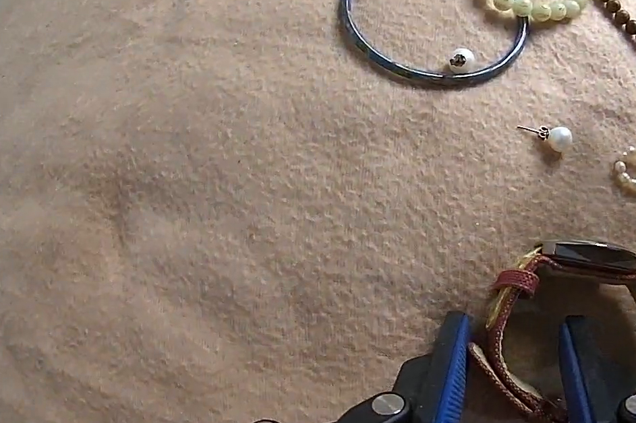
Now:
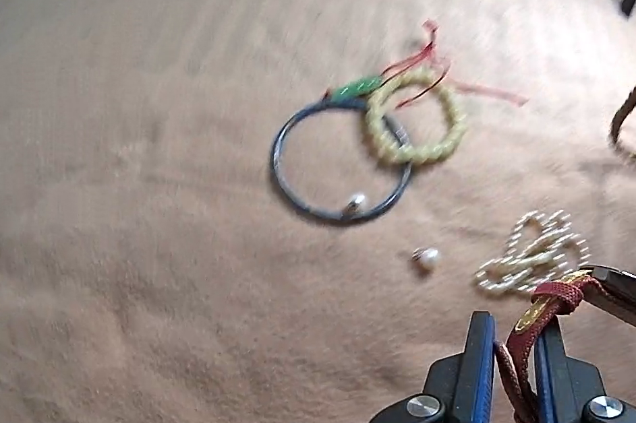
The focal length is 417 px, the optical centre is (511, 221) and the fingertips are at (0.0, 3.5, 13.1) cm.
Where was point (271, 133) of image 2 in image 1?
out of view
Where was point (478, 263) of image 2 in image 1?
[617, 150]
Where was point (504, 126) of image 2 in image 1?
out of view
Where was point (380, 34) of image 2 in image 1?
out of view
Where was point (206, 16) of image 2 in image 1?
out of view
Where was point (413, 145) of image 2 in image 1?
out of view
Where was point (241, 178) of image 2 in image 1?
[298, 29]
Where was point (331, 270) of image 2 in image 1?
[424, 147]
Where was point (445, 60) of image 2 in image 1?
out of view
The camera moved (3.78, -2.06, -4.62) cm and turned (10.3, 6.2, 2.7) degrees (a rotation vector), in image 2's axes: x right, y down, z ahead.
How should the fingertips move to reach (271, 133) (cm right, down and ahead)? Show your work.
Same point in image 1: out of view, so can't triangulate
Depth by eye ≈ 18.2 cm
Right of the camera ≈ -12.1 cm
Down from the camera ≈ -4.4 cm
Offset = (right, down, depth) - fingertips = (-12.1, -4.4, 18.2) - (0.0, 3.5, 13.1) = (-12.1, -7.9, 5.1) cm
Between the fingers? no
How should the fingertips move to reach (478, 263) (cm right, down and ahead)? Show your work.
Same point in image 1: (617, 150)
Lens distortion: small
Without the rotation = (617, 150) rotated by (-10.3, -6.2, -2.7) degrees = (567, 223)
Parallax in x = 567 - 478 = 89 px
Pixels from centre = 567 - 511 = 56 px
Depth = (focal length * move right - pixels from centre * move ahead) / parallax = (417 * 3.78 - 56 * (-4.62)) / 89 = (1576.26 - (-258.72)) / 89 = 1834.98 / 89 = 20.6 cm
Right of the camera = (x - centre x) * depth / focal length = (478 - 511) * 20.6 / 417 = -1.6 cm
Down from the camera = (y - centre y) * depth / focal length = (263 - 221) * 20.6 / 417 = 2.1 cm
Offset = (right, down, depth) - fingertips = (-1.6, 2.1, 20.6) - (0.0, 3.5, 13.1) = (-1.6, -1.4, 7.5) cm
Between the fingers? no
